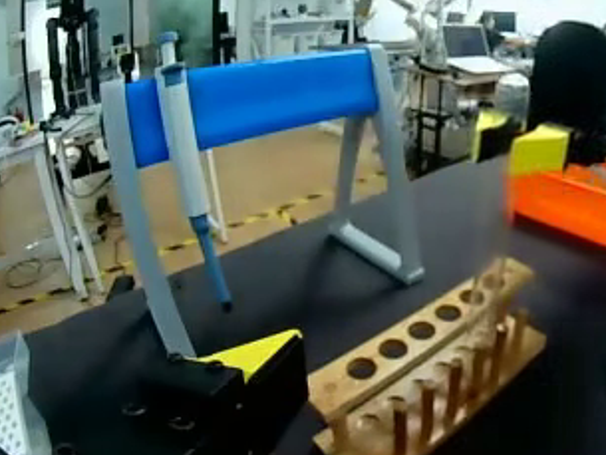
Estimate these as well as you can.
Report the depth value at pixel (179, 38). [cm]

531.6 centimeters

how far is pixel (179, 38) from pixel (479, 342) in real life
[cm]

596.5 centimeters

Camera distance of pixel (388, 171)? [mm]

461 millimeters

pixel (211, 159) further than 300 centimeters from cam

no

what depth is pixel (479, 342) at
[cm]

32.2 centimeters

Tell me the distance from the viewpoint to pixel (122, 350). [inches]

17.3 inches

